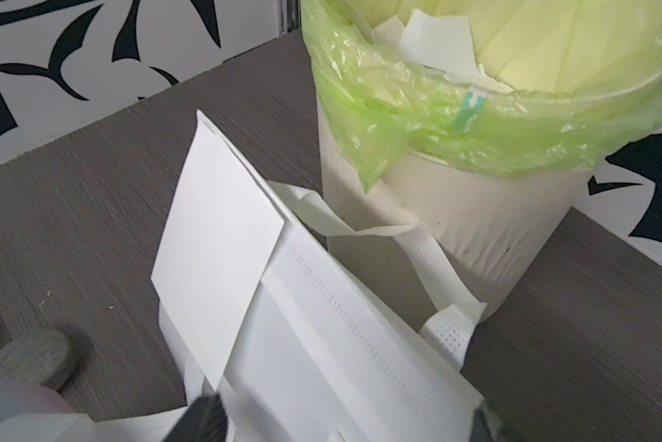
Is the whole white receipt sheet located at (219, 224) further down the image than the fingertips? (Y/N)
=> N
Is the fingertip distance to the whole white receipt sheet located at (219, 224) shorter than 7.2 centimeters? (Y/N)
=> N
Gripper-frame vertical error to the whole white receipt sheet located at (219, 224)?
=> down 5.8 centimeters
